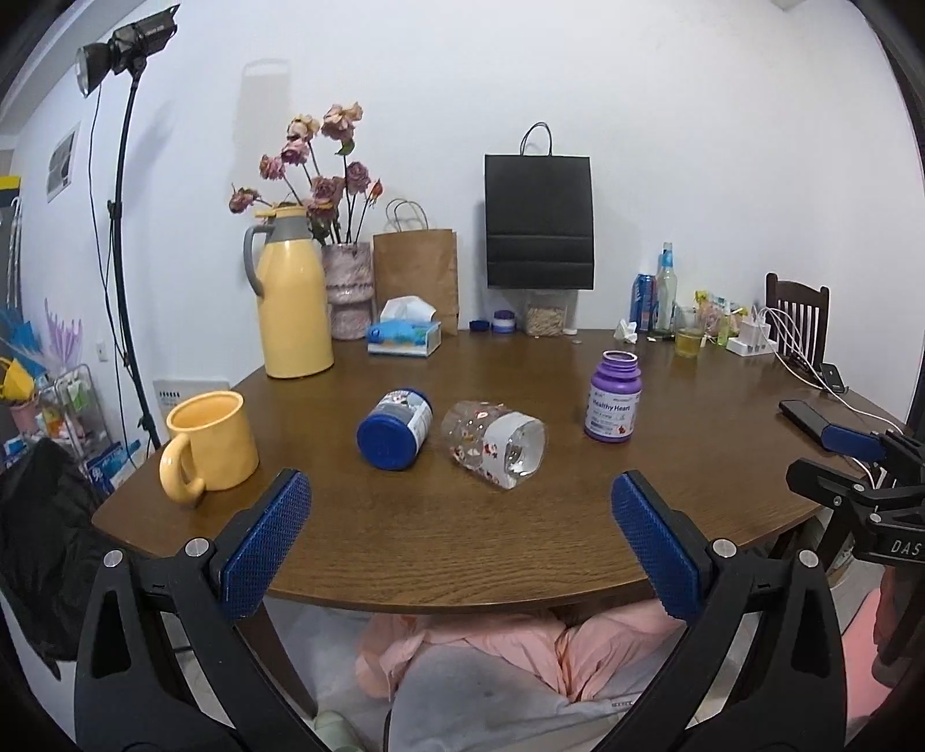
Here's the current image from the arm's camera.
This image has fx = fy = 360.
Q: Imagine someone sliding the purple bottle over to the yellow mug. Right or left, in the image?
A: left
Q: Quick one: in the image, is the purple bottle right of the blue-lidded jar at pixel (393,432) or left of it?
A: right
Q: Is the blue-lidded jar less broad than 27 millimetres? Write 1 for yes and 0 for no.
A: 0
